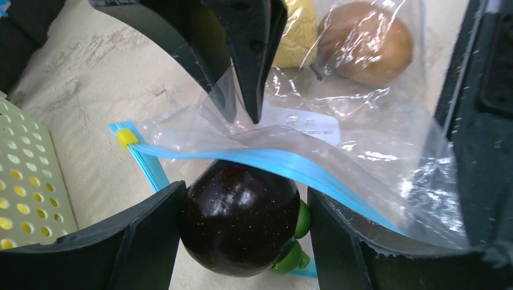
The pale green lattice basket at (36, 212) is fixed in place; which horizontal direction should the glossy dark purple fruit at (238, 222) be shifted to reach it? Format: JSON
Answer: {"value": "left"}
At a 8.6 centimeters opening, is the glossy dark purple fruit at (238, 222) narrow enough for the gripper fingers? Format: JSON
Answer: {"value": true}
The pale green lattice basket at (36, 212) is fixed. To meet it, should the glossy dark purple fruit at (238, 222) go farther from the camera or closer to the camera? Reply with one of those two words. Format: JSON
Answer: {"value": "farther"}
